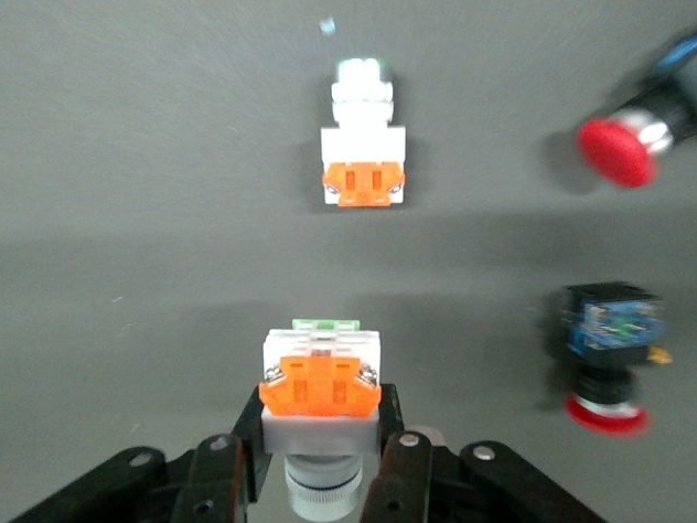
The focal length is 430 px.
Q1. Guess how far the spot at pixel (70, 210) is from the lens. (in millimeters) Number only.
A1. 228

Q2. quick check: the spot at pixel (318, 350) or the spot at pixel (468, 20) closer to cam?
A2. spot at pixel (318, 350)

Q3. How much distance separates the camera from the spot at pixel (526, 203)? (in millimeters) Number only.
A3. 221

